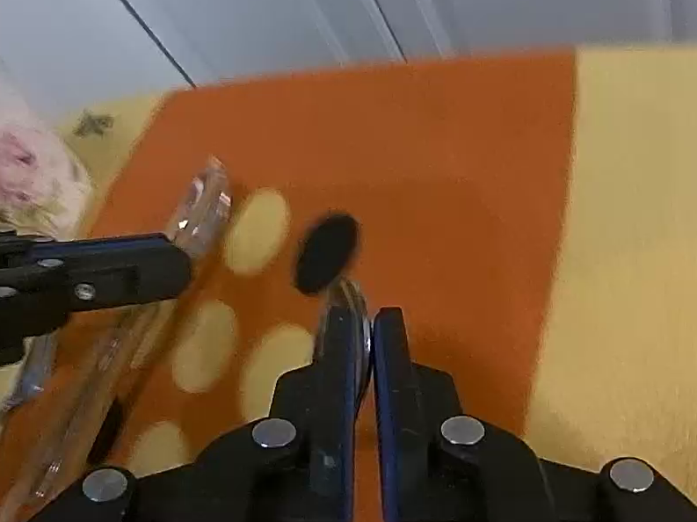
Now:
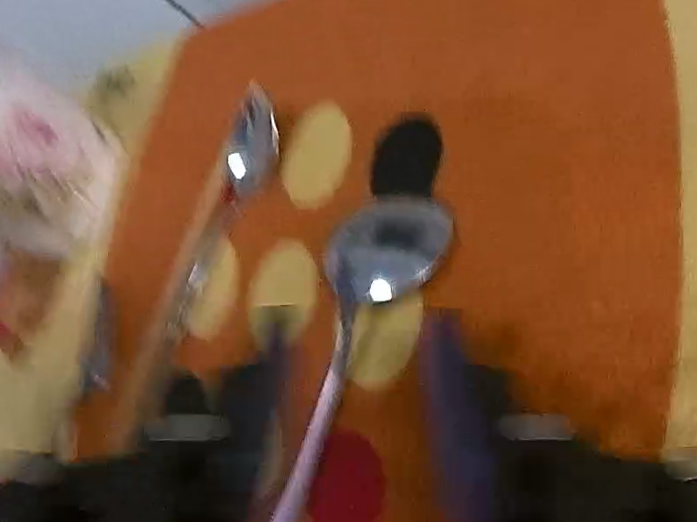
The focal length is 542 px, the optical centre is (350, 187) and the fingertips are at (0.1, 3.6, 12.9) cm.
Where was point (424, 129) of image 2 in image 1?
[346, 226]
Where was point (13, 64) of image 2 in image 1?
[10, 89]
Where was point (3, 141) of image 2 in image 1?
out of view
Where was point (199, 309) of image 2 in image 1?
[132, 347]
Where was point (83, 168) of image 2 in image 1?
[54, 198]
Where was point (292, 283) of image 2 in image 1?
[214, 337]
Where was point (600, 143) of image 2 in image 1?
[489, 265]
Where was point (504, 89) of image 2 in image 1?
[420, 203]
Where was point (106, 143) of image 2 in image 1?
[79, 180]
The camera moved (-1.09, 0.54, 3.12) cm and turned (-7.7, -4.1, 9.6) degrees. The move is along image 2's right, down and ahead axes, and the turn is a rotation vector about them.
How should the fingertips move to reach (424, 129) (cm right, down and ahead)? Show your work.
Same point in image 1: (346, 226)
Lens distortion: small
Without the rotation = (346, 226) rotated by (7.7, 4.1, -9.6) degrees = (385, 150)
Disparity in x = 385 − 424 = -39 px
Pixels from centre = 385 − 350 = 35 px
Depth = (focal length × move right − pixels from centre × move ahead) / disparity = (542 × (-1.09) − 35 × 3.12) / (-39) = (-590.78 − 109.2) / (-39) = -699.98 / (-39) = 17.9 cm
Right of the camera = (x − centre x) × depth / focal length = (424 − 350) × 17.9 / 542 = 2.4 cm
Down from the camera = (y − centre y) × depth / focal length = (129 − 187) × 17.9 / 542 = -1.9 cm
From the fingertips = (right, down, depth) − fingertips = (2.4, -1.9, 17.9) − (0.1, 3.6, 12.9) = (2.3, -5.5, 5.0) cm
Would the fingertips close on that exact spot? no
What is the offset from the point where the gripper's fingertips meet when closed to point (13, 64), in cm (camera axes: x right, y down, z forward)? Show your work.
Same point in image 1: (10, 89)
Lens distortion: too large to triangulate
Estimated depth ≈ 23.7 cm
Right of the camera ≈ -17.5 cm
Down from the camera ≈ -6.4 cm
From the fingertips = (right, down, depth) − fingertips = (-17.5, -6.4, 23.7) − (0.1, 3.6, 12.9) = (-17.6, -10.0, 10.8) cm
Would the fingertips close on that exact spot? no
